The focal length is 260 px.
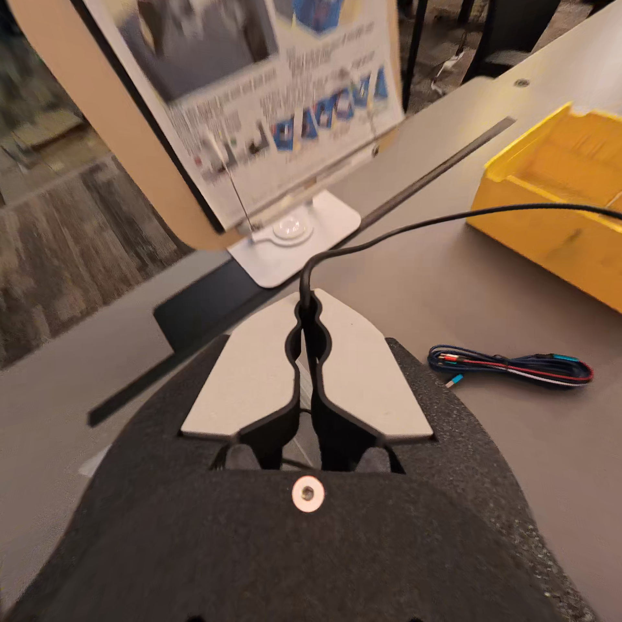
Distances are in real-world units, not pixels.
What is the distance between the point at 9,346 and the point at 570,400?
2.09 m

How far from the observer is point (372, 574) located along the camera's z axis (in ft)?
0.13

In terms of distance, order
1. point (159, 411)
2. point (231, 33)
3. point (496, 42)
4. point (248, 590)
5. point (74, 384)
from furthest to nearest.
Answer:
point (496, 42), point (74, 384), point (231, 33), point (159, 411), point (248, 590)

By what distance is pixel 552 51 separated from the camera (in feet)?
2.42

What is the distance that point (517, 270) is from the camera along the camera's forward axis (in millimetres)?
399

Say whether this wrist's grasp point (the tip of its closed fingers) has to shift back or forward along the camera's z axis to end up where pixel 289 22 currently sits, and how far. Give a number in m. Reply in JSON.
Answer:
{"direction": "forward", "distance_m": 0.100}

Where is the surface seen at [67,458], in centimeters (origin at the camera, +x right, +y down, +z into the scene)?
(-31.7, 19.1, 33.9)

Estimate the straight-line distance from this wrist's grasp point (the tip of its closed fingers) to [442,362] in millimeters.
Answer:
255

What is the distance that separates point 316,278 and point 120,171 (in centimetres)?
227.5

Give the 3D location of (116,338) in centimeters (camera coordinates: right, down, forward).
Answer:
(-31.0, 4.3, 41.5)

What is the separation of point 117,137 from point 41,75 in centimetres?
487.3

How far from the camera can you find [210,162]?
0.855 ft

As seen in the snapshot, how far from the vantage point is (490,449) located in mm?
61

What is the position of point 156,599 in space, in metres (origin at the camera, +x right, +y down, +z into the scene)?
(-0.022, 0.042, 0.038)

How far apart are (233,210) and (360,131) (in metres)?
0.19

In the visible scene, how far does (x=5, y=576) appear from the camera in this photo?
288mm

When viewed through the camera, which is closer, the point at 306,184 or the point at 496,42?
the point at 306,184

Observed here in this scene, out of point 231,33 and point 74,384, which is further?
point 74,384

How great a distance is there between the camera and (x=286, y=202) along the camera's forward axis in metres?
0.31

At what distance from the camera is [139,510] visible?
47 millimetres

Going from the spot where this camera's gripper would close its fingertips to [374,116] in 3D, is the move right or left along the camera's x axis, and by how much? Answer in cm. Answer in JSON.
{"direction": "right", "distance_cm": 8.1}

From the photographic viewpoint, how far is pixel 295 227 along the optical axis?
0.47m

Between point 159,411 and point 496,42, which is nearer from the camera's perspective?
point 159,411

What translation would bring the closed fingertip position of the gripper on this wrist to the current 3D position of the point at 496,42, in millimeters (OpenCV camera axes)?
(678, -974, 810)

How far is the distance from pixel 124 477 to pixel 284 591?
39mm

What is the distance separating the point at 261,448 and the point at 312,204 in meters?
0.50

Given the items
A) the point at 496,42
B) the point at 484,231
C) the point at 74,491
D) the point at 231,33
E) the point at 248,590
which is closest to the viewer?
the point at 248,590
